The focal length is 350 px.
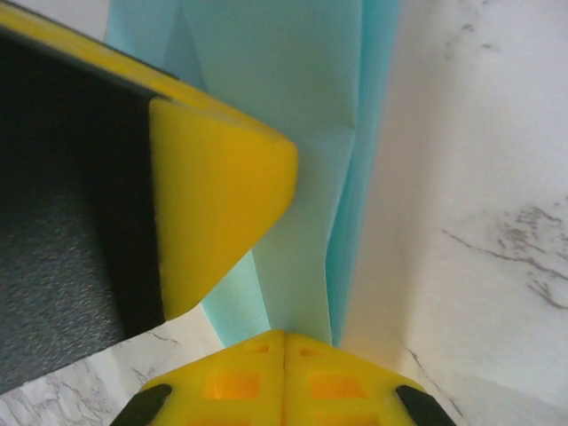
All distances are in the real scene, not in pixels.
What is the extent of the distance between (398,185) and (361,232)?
0.044ft

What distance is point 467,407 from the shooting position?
0.073m

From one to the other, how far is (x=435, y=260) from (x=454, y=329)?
1.5cm

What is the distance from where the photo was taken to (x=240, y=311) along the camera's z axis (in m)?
0.101

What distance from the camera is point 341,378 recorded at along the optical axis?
0.231 feet

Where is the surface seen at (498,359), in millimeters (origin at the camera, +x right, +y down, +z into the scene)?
(43, 29, 70)

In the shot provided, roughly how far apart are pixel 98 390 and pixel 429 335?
0.448 ft

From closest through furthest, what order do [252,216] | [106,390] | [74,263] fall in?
1. [74,263]
2. [252,216]
3. [106,390]

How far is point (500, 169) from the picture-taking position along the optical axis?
6.6 centimetres

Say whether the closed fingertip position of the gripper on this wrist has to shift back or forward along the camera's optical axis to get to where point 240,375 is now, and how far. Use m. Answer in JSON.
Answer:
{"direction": "back", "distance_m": 0.023}

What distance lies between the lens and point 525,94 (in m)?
0.063

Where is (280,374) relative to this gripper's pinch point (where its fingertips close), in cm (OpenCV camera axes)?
(-0.1, -0.5, -2.5)

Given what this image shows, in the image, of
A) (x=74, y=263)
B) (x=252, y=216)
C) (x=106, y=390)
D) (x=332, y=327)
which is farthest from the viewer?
(x=106, y=390)

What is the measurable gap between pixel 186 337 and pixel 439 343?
7.7 centimetres

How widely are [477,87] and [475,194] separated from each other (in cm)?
2.1

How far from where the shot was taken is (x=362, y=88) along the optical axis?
0.254 feet

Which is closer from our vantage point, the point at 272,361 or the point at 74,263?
the point at 74,263

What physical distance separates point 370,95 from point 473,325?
0.053 metres

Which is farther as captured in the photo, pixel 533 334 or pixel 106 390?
pixel 106 390

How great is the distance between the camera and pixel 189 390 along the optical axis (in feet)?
0.205

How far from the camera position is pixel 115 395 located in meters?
0.138

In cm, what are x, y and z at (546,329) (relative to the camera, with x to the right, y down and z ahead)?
(4.9, 2.1, 6.5)

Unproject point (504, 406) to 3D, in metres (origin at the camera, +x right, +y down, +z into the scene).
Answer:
(0.045, 0.039, 0.070)

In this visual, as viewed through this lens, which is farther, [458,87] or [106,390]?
[106,390]

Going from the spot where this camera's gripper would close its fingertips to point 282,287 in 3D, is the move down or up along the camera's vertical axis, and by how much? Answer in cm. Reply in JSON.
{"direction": "up", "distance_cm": 1.7}

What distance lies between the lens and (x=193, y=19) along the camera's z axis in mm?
98

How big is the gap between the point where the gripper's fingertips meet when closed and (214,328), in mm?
26
